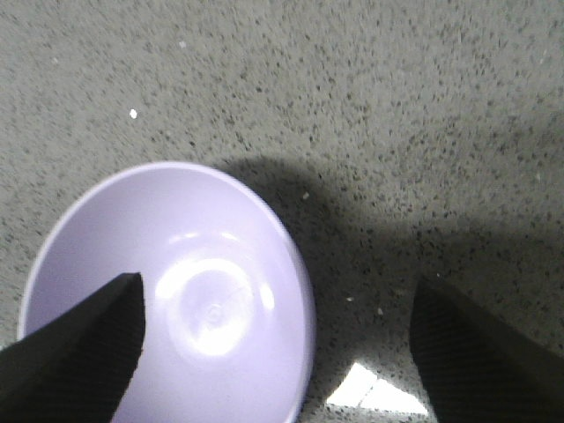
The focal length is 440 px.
How big is the sideways gap from the hand to the bowl at [177, 291], and which way in centimeters?
About 5.0 centimetres left, I think.
what is distance of the bowl at [177, 291] to the camera
(Unit: centimeters)
The bowl at [177, 291] sits about 21.8 centimetres away.
